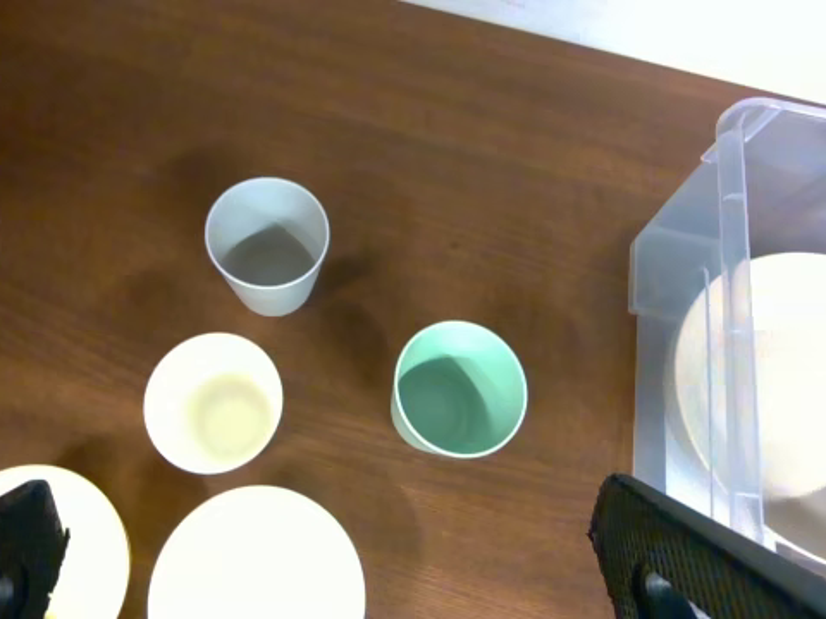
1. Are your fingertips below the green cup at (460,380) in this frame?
Yes.
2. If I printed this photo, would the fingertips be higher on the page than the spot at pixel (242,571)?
Yes.
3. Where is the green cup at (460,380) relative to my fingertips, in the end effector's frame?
Right by 88 mm, down by 142 mm and forward by 257 mm.
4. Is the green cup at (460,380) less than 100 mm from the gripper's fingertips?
No.
